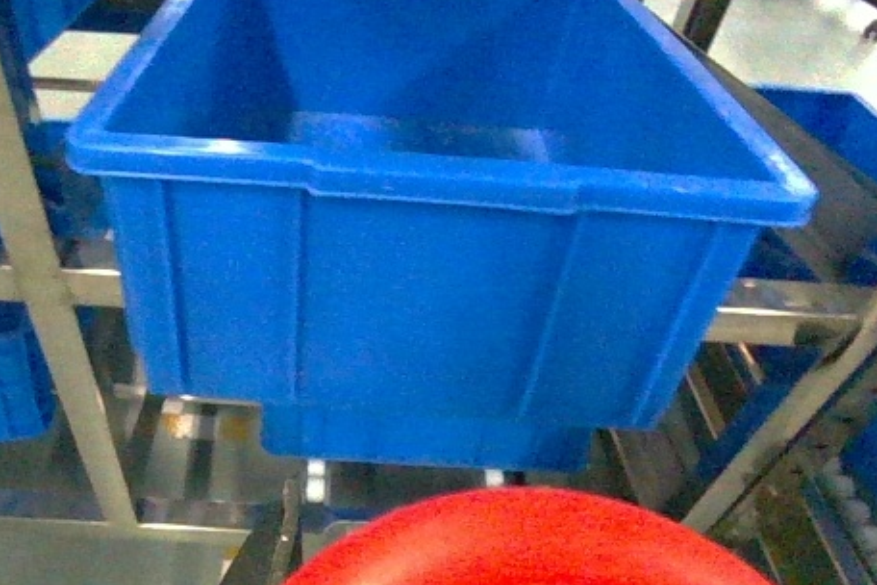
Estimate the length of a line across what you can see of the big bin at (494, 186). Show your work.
Physical size ≈ 34.6 cm
Endpoints: (68, 155), (809, 210)
Size in pixels = √((809 − 68)² + (210 − 155)²) = 743 px
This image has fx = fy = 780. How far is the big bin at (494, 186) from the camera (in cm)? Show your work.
Distance = focal length × physical size / size in pixels = 780 × 34.6 / 743 = 36.3 cm
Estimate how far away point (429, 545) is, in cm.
9.0
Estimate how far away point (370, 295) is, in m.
0.407
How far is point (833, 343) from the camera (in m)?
0.644
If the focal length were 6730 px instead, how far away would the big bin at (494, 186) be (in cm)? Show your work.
Distance = focal length × physical size / size in pixels = 6730 × 34.6 / 743 = 313.4 cm
